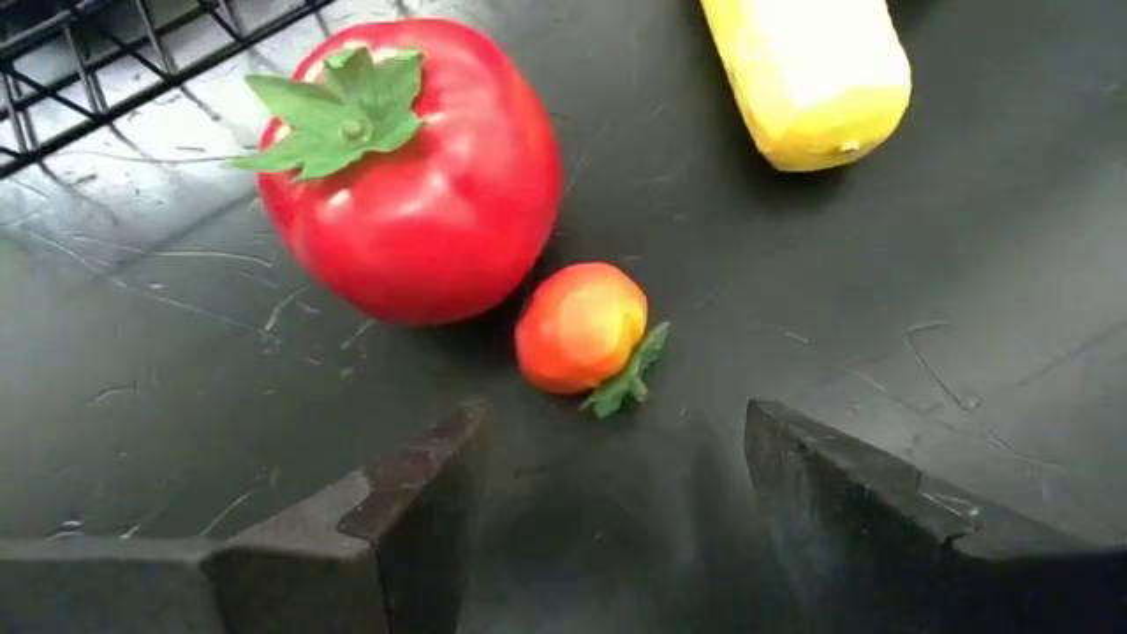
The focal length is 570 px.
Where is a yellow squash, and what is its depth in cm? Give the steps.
Pixel: (812, 51)
Edge pixels: (731, 85), (909, 85)
Apparent span = 909 - 731 = 178 px
Physical span ≈ 4.2 cm
Depth = focal length × physical span / apparent span = 570 × 4.2 / 178 = 13.4 cm
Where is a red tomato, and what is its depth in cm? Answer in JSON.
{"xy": [416, 229], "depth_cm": 10.8}
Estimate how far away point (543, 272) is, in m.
0.16
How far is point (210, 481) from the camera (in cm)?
15.6
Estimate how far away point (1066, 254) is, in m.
0.15
